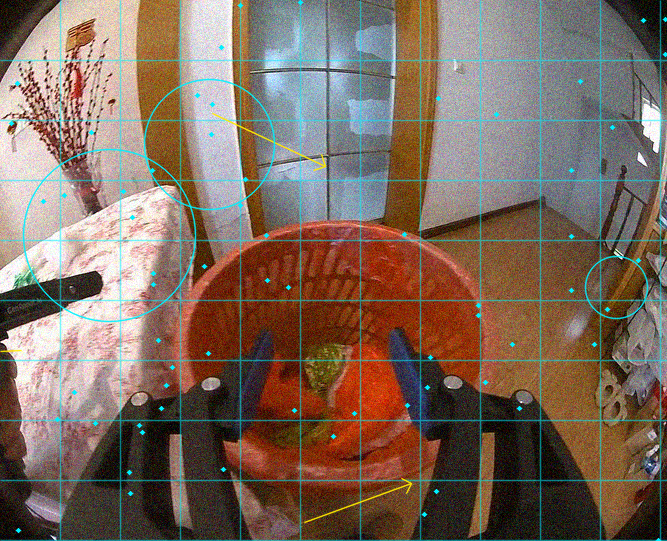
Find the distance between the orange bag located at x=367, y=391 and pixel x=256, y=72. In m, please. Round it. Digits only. 1.34
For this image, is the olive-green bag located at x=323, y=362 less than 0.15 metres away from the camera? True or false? false
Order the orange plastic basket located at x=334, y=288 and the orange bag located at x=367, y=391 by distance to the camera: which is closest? orange bag
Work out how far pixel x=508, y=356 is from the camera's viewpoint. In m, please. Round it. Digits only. 0.94
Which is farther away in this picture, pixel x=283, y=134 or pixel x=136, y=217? pixel x=283, y=134
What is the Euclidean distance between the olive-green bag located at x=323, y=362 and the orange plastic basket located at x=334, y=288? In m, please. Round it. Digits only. 0.11
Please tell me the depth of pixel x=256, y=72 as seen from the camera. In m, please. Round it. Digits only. 0.92
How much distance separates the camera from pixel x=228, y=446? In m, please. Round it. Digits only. 0.12
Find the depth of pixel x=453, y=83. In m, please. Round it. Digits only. 1.09
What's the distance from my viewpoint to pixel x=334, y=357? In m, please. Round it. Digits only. 0.35
